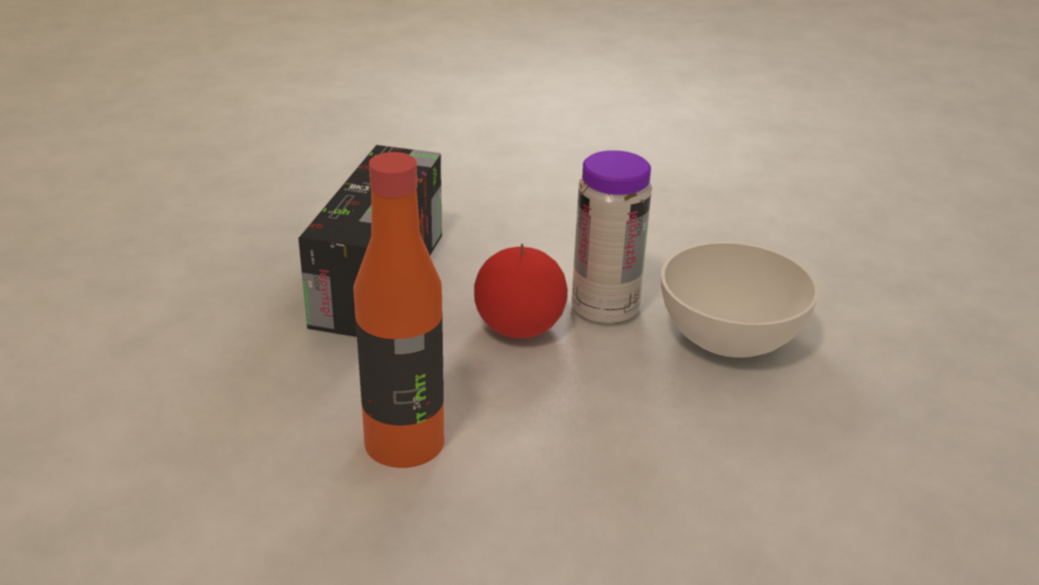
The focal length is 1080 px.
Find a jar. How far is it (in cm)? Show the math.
Pixel: (611, 236)
Edge pixels: (606, 323), (617, 150)
Apparent span = sqrt((617 - 606)**2 + (323 - 150)**2) = 173 px
Real span ~ 14.9 cm
Distance = focal length * real span / apparent span = 1080 * 14.9 / 173 = 93.0 cm
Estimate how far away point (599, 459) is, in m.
0.797
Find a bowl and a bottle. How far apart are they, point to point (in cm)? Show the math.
Bowl: pixel (737, 297), depth ~ 96.4 cm
Bottle: pixel (399, 324), depth ~ 71.6 cm
Gap across the image ~ 27.5 cm
Depth gap = 96.4 - 71.6 = 24.8 cm
Distance = sqrt(gap across the image**2 + depth gap**2) = sqrt(27.5**2 + 24.8**2) = 37.0 cm
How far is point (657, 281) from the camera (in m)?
1.008
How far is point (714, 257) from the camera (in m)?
0.961
